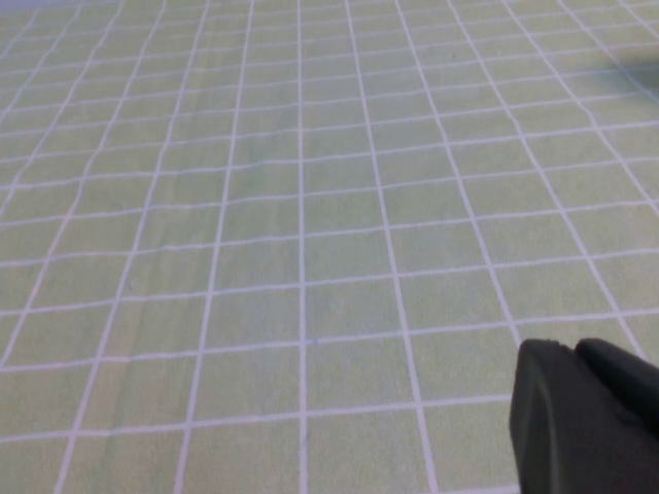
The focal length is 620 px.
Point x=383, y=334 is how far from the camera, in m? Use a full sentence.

From the viewpoint of this photo, point x=383, y=334 is 0.299 m away.

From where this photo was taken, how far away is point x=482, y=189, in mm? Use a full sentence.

The camera sees point x=482, y=189 at a depth of 379 mm.

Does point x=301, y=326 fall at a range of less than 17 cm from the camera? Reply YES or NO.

NO

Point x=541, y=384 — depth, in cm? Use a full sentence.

From the lens, point x=541, y=384 is about 9.6 cm away.

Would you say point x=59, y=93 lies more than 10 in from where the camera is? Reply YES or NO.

YES

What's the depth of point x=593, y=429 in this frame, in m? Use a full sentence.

Point x=593, y=429 is at a depth of 0.082 m.

